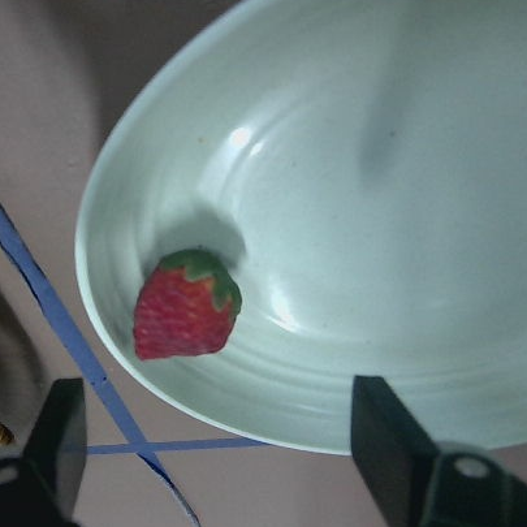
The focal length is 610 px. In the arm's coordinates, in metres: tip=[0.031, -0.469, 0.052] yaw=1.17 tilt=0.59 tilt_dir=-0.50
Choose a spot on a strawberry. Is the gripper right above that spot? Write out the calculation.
Strawberry: pixel (186, 310)
Spot straight below the gripper: (222, 295)
Error right in the image ≈ -0.011 m
Error up in the image ≈ -0.002 m
Image right, in the arm's axes = (cos(yaw), sin(yaw)) = (cos(1.17), sin(1.17)) = (0.390, 0.921)
Image up, in the arm's axes = (-sin(yaw), cos(yaw)) = (-0.921, 0.390)
Move = error right × image right + error up × image up = -0.011 × (0.390, 0.921) + (-0.002) × (-0.921, 0.390) = (-0.002, -0.011) m
New position = tip + move = (0.031, -0.469) + (-0.002, -0.011) = (0.029, -0.480) m
Length of the move = √((-0.002)² + (-0.011)²) = 0.011 m
Lined up (within 0.02 m)? 0.011 < 0.02, so yes
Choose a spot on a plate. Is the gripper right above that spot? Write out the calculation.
Plate: pixel (366, 135)
Spot straight below the gripper: (222, 295)
Error right in the image ≈ 0.034 m
Error up in the image ≈ 0.053 m
Image right, in the arm's axes = (cos(yaw), sin(yaw)) = (cos(1.17), sin(1.17)) = (0.390, 0.921)
Image up, in the arm's axes = (-sin(yaw), cos(yaw)) = (-0.921, 0.390)
Move = error right × image right + error up × image up = 0.034 × (0.390, 0.921) + 0.053 × (-0.921, 0.390) = (-0.036, 0.052) m
New position = tip + move = (0.031, -0.469) + (-0.036, 0.052) = (-0.005, -0.417) m
Length of the move = √((-0.036)² + 0.052²) = 0.063 m
Lined up (within 0.02 m)? 0.063 ≥ 0.02, so no
